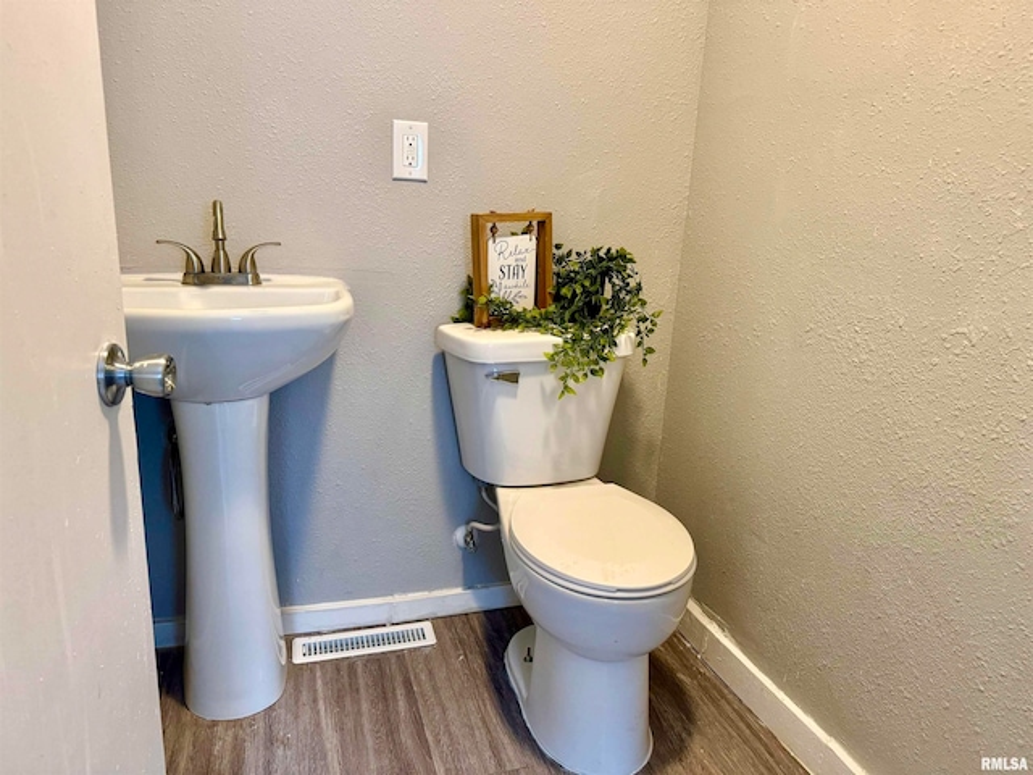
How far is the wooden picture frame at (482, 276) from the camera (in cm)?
139.8
